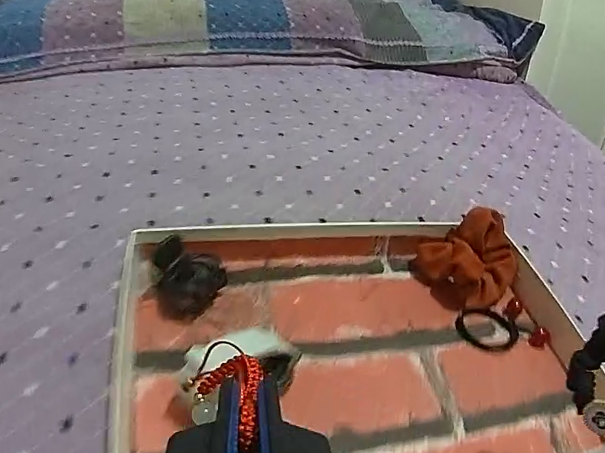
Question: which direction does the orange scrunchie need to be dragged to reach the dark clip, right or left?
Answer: Left

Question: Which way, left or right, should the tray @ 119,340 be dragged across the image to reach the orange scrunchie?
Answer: Right

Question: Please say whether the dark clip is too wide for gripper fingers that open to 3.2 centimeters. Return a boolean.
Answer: True

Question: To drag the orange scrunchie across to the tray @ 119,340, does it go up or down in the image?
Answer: Down

